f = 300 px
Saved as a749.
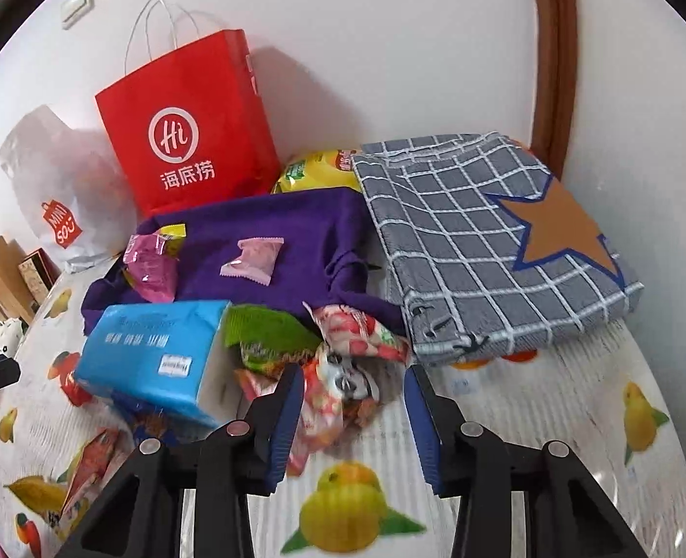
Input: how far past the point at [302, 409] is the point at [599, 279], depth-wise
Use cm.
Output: Close to 5cm.
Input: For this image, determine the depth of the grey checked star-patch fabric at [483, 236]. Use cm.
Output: About 29cm.
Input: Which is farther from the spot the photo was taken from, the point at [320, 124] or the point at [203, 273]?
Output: The more distant is the point at [320, 124].
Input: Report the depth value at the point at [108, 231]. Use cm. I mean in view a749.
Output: 39cm from the camera.
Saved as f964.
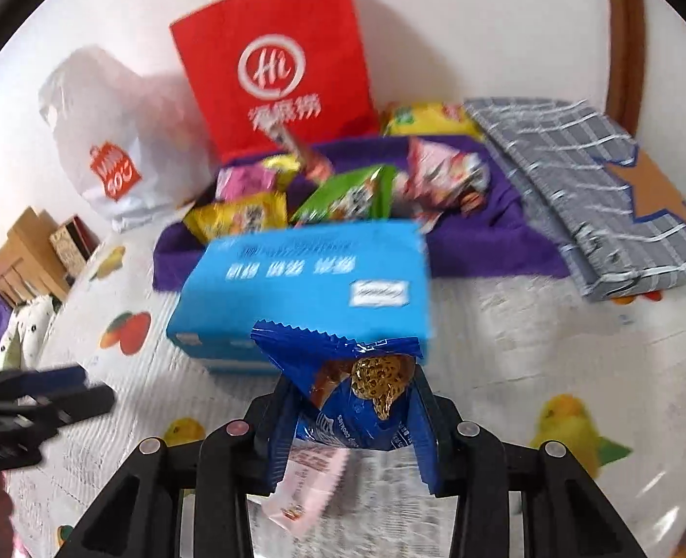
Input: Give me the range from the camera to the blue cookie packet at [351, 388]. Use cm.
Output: Approximately 10cm.
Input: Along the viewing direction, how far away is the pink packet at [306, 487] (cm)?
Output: The depth is 12cm.
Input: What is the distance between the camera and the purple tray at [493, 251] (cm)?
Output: Estimated at 20cm.
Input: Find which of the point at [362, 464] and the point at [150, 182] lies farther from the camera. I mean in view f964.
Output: The point at [150, 182] is deeper.
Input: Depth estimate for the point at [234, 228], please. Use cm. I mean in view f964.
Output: I'd estimate 23cm.
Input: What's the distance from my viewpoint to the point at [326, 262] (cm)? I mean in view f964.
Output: Somewhere near 17cm.
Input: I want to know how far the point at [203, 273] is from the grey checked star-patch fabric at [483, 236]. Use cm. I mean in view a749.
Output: Around 32cm, point to point.
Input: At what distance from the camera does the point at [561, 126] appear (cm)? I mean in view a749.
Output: It's 36cm away.
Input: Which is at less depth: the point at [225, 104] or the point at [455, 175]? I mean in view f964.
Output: The point at [455, 175], I think.
